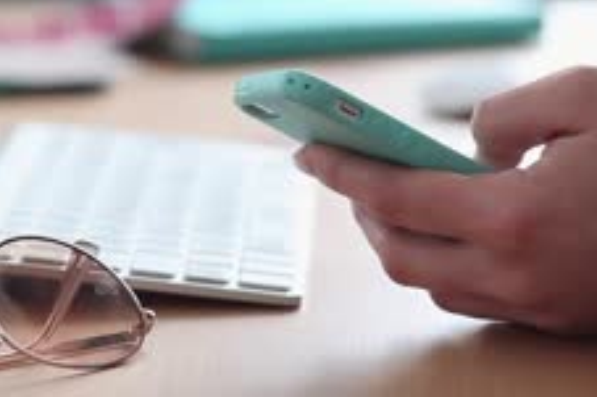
Input: The white keyboard — depth? Reply in plain English.
Output: The white keyboard has a depth from the camera of 41.6 inches.
